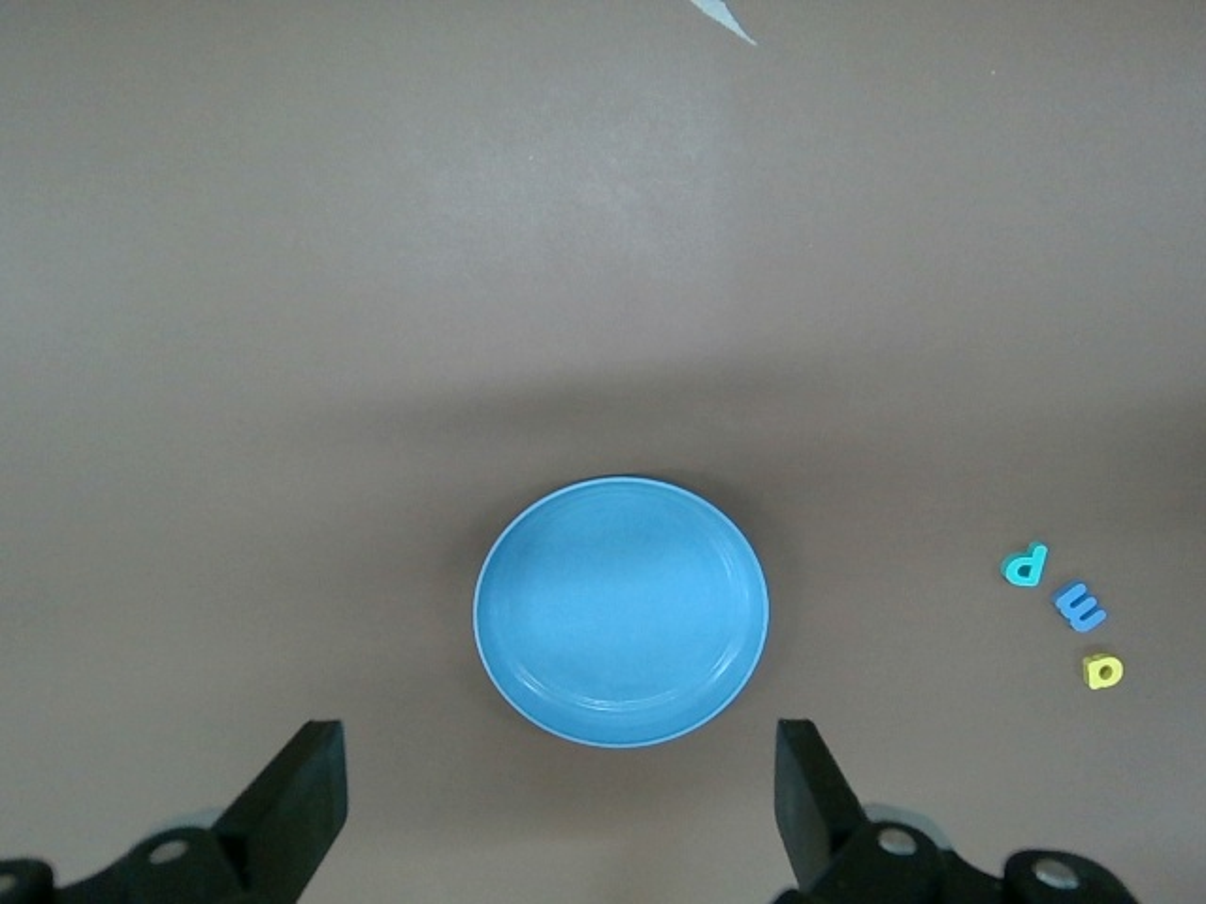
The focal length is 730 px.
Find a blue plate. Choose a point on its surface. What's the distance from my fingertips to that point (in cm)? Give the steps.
Where the fingertips would meet: pixel (562, 736), depth ≈ 16.4 cm
Blue plate: pixel (622, 607), depth ≈ 50.8 cm
Ahead = object depth - fingertip depth = 50.8 - 16.4 = 34.4 cm
Right of the fingertips ≈ 2.0 cm
Down from the fingertips ≈ 4.0 cm
Total distance = √(ahead² + right² + down²) = √(34.4² + 2.0² + 4.0²) = 34.7 cm
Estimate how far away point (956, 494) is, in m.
0.50
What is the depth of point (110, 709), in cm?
52.2
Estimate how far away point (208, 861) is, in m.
0.10
